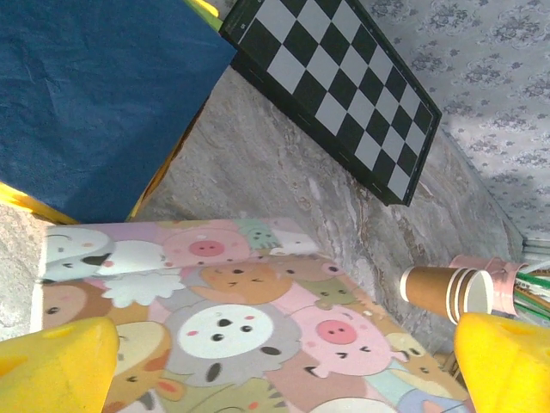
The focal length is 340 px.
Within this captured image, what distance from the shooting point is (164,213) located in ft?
1.142

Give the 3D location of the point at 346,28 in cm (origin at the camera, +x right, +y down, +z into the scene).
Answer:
(8.7, -23.0, 43.4)

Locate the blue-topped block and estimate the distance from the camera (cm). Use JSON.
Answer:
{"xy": [94, 95], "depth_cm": 25.8}

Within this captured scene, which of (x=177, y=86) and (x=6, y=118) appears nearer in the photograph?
(x=6, y=118)

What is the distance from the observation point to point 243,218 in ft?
1.309

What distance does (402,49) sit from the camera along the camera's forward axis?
1.780 ft

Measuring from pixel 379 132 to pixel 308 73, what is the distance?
0.141 meters

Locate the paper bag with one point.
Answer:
(232, 318)

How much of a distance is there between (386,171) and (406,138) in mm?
69

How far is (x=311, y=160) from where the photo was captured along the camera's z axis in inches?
17.99

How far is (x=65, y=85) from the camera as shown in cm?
24.8

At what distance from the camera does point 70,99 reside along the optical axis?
0.820 ft

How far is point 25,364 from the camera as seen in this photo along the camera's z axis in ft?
0.218

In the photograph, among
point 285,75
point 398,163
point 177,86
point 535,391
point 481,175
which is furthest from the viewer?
point 481,175

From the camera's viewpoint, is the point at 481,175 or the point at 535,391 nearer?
the point at 535,391

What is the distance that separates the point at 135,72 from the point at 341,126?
253mm

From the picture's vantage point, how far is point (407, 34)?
1.690 feet

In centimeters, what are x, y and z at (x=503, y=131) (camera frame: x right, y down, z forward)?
(40.6, -13.7, 60.5)

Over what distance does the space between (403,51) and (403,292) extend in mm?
398
